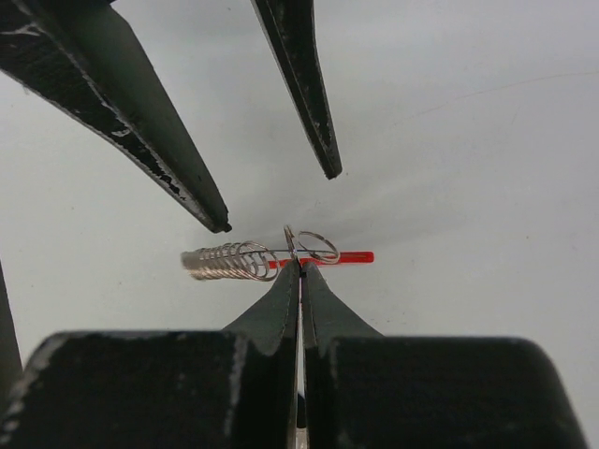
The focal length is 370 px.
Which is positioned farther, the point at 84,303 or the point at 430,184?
the point at 430,184

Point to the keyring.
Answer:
(225, 261)

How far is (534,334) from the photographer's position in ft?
1.21

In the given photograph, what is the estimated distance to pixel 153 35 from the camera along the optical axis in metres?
0.31

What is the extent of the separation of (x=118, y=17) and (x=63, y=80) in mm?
35

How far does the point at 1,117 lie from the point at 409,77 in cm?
35.1

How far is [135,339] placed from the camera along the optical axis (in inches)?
1.38

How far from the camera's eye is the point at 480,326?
357mm

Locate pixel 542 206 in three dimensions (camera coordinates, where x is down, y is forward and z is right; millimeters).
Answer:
(-22, 378, 249)

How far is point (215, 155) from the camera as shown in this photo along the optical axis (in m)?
0.31

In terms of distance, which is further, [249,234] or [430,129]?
[430,129]

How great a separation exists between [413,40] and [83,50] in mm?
352

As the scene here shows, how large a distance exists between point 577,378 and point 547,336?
0.06 m

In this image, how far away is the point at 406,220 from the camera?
0.35 m

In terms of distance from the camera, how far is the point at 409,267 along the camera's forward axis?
345 millimetres

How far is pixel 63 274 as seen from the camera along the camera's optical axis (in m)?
0.29

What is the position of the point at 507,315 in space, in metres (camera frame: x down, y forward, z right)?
(0.089, 0.364, 0.205)

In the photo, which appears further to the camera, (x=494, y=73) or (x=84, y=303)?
(x=494, y=73)
